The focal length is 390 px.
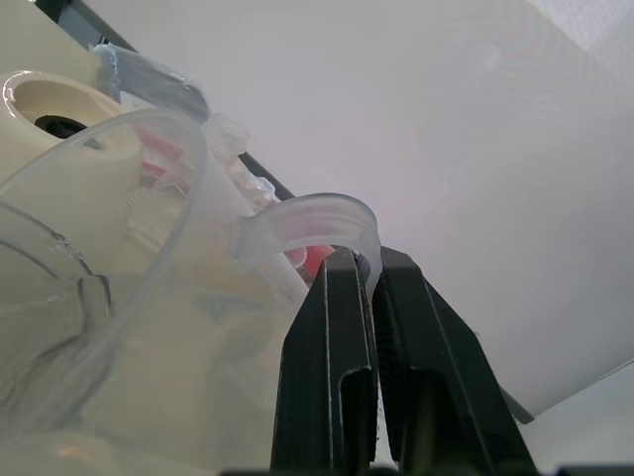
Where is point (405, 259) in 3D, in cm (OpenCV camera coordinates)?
(1.9, 0.4, 8.1)

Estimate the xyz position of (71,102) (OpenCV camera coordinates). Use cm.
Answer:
(-19.7, -11.1, 31.7)

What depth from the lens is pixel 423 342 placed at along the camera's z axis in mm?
63

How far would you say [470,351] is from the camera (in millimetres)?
63

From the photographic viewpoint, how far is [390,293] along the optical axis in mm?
72

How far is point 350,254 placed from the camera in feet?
0.273

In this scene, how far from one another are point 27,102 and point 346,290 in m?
0.314

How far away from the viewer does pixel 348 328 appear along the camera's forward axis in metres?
0.065

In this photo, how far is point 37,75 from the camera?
11.16 inches

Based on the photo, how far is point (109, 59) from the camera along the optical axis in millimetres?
568

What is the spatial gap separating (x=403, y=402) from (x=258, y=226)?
0.049m

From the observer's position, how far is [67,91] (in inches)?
12.19

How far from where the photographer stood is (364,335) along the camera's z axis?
2.53 inches

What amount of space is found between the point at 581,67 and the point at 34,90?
72.4cm

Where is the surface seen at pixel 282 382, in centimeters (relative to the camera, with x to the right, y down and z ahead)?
(-0.5, 2.2, 6.0)
